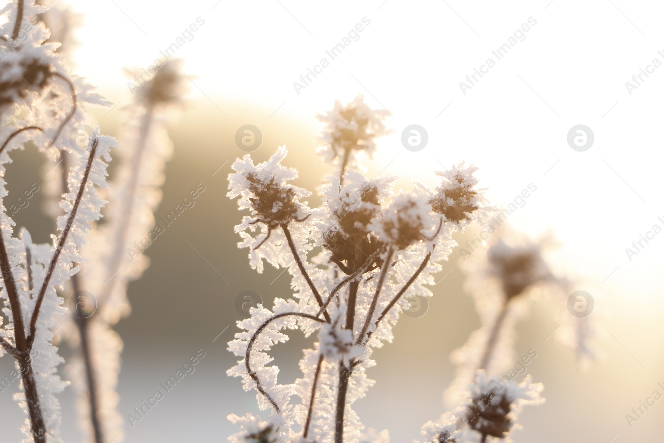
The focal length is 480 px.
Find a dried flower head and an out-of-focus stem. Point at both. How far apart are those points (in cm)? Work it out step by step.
Dried flower head: pixel (267, 190), depth ≈ 11.8 cm
Out-of-focus stem: pixel (494, 335), depth ≈ 11.5 cm
Offset across the image ≈ 6.6 cm
Depth offset = 11.8 − 11.5 = 0.3 cm
Total distance = √(offset across the image² + depth offset²) = √(6.6² + 0.3²) = 6.6 cm
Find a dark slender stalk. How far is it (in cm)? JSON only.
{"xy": [61, 242], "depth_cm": 11.6}
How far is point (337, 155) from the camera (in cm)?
12.7
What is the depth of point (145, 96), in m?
0.13
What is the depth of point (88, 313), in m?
0.13
